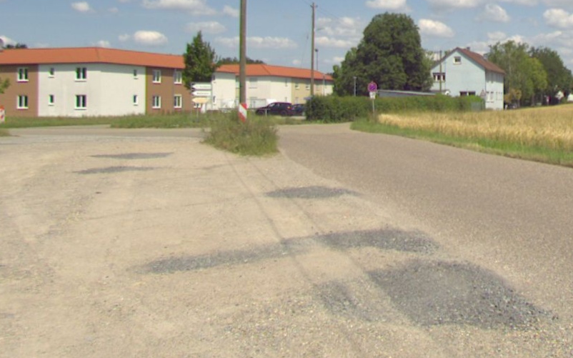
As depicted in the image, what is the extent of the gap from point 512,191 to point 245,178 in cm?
585

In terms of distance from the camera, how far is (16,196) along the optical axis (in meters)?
12.9

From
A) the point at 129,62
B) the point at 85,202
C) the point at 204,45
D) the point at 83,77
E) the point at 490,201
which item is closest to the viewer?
the point at 490,201

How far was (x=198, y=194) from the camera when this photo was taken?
1212 cm

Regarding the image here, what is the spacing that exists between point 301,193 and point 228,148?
10.0m

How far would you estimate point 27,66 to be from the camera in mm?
79662

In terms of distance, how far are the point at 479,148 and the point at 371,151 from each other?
2.94 metres

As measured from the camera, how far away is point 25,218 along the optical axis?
1021cm

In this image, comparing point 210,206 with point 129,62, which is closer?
point 210,206

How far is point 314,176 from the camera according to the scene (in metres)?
14.0

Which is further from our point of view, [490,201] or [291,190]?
[291,190]

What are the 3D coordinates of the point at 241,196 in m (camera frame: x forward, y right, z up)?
(11.59, -0.67, -0.24)

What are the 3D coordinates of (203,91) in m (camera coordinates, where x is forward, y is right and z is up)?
(48.97, -5.33, 5.73)

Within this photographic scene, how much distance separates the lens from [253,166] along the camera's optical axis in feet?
55.1

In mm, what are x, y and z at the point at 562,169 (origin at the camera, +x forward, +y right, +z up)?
(13230, 5326, 119)

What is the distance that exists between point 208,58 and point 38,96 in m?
32.8

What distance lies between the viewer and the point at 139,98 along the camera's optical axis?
81.7 m

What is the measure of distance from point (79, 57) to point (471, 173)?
7169 cm

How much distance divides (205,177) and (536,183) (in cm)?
671

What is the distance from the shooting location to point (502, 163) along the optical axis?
1486cm

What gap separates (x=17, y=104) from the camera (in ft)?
265

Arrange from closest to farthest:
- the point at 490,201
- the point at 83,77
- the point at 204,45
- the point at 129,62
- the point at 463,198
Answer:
the point at 490,201
the point at 463,198
the point at 204,45
the point at 83,77
the point at 129,62

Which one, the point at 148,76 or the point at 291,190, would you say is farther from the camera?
the point at 148,76
